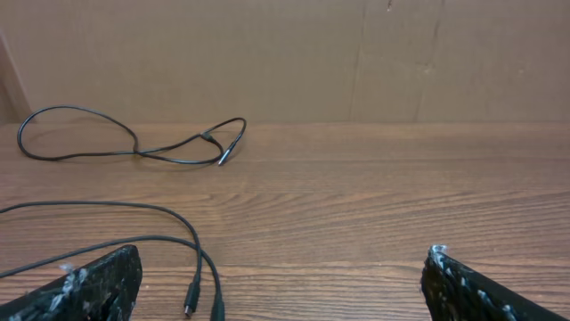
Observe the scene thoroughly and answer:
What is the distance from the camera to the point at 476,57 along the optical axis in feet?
1.88

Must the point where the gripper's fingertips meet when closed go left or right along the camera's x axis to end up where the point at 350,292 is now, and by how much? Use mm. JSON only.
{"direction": "right", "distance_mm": 62}

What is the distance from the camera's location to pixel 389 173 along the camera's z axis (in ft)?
1.48

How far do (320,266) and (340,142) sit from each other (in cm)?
29.2

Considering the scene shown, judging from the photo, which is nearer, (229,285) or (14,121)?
(229,285)

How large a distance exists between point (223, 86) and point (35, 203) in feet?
1.17

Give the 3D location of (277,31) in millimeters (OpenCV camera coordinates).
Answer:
(-16, -241, 539)

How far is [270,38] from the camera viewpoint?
54.4 centimetres

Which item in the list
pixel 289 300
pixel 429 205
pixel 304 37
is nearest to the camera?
pixel 289 300

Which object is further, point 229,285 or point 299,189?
point 299,189

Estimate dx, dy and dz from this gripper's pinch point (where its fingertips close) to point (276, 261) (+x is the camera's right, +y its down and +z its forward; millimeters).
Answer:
(-9, 72, 208)

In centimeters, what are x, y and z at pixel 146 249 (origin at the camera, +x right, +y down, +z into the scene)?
(-15.3, 9.7, 31.6)

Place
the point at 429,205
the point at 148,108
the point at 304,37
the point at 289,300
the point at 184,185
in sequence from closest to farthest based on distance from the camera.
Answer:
the point at 289,300, the point at 429,205, the point at 184,185, the point at 304,37, the point at 148,108

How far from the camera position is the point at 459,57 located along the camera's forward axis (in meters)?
0.57

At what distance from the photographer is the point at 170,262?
0.986ft

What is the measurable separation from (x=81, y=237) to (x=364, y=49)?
1.785 ft

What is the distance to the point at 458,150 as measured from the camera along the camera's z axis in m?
0.52

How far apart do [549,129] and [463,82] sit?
0.21 meters

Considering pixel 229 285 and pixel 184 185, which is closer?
pixel 229 285

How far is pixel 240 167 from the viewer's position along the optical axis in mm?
466

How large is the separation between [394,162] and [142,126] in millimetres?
502

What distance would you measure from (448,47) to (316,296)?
54.1 cm

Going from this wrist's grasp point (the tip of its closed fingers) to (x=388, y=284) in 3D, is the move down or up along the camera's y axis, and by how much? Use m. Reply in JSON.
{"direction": "down", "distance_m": 0.087}

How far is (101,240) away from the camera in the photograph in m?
0.33

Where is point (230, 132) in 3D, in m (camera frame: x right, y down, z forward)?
(-0.111, -0.057, 0.576)

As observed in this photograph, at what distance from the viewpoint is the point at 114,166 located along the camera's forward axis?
0.46m

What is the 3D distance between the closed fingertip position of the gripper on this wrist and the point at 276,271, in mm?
212
